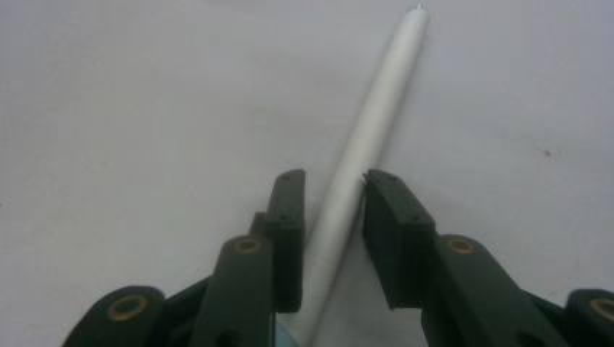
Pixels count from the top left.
* **the spot at <455, 19> vs the spot at <326, 117> closest:** the spot at <326, 117>
* **the spot at <229, 90> vs the spot at <445, 223> closest:** the spot at <445, 223>
* **camera depth of the pen located at <372, 136>:** 0.118 m
* **the spot at <510, 142> z-depth:** 0.123 m
* **measured depth of the spot at <595, 224>:** 0.110 m
* **distance the pen located at <372, 136> to the spot at <249, 145>:** 0.047 m
* **the spot at <249, 145> range from camera:** 0.123 m
